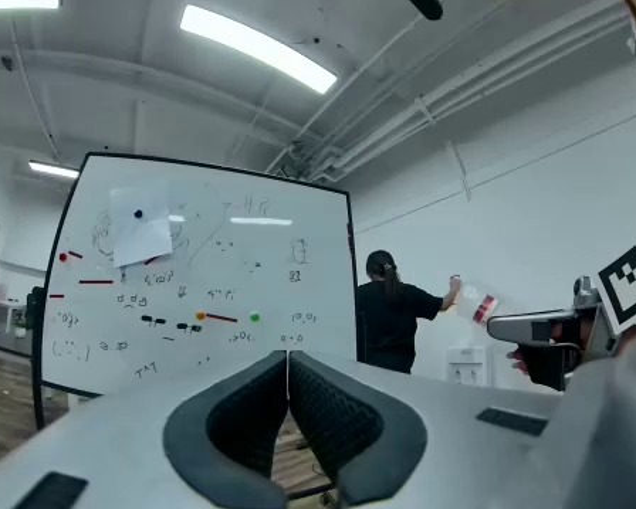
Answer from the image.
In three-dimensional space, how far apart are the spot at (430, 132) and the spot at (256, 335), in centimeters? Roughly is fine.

269

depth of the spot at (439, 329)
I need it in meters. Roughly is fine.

1.95

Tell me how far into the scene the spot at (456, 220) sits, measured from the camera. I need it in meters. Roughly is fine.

1.99

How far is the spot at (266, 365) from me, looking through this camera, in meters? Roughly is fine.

0.09

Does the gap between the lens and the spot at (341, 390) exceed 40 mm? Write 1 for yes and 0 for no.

1

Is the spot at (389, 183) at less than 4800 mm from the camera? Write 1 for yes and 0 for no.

1

